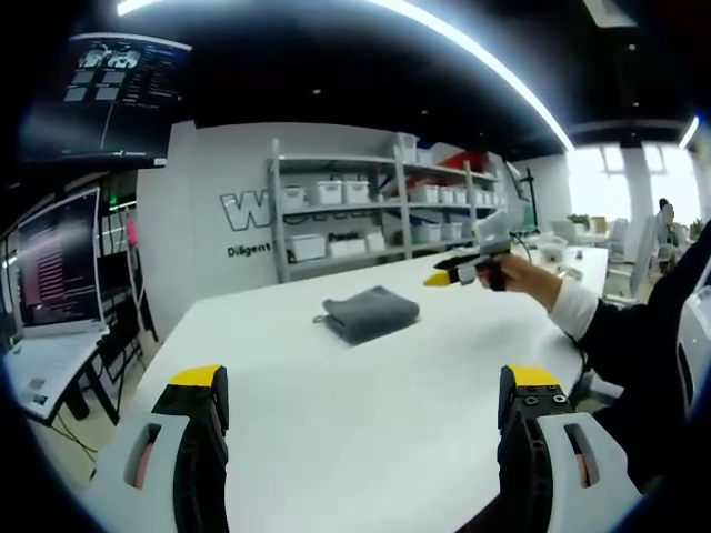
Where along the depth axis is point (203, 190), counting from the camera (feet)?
7.2 ft.
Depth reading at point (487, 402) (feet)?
About 0.8 ft from the camera.
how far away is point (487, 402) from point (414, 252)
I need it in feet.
My estimate is 11.1 ft.
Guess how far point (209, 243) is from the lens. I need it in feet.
Around 7.5 ft.
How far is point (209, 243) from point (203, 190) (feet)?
roughly 2.1 ft
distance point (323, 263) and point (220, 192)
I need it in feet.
Roughly 4.9 ft.
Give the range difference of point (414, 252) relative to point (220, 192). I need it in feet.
Around 4.0 ft deeper.
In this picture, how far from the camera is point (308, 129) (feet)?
Approximately 9.1 ft.
